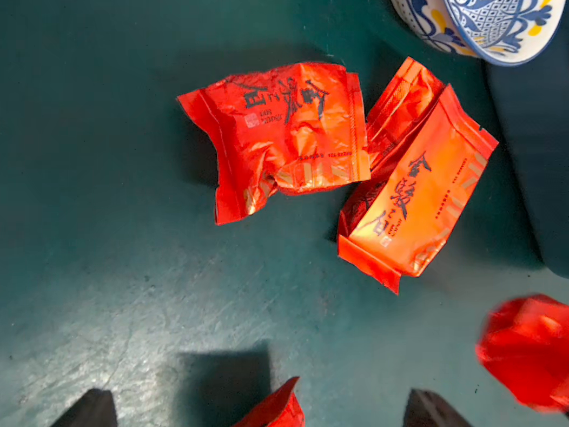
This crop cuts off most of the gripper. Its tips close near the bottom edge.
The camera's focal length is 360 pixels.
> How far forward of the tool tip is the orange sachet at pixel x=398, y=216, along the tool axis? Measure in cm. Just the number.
10.6
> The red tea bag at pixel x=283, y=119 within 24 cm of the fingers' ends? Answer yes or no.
Yes.
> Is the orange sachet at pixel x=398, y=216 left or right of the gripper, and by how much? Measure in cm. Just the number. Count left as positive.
-7.1
